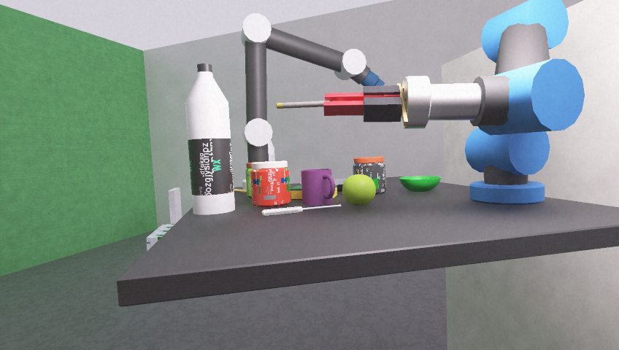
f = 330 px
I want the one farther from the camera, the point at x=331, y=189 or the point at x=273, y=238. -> point at x=331, y=189
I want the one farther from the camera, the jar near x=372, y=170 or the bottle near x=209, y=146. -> jar
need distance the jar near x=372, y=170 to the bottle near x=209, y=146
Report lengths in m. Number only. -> 0.403
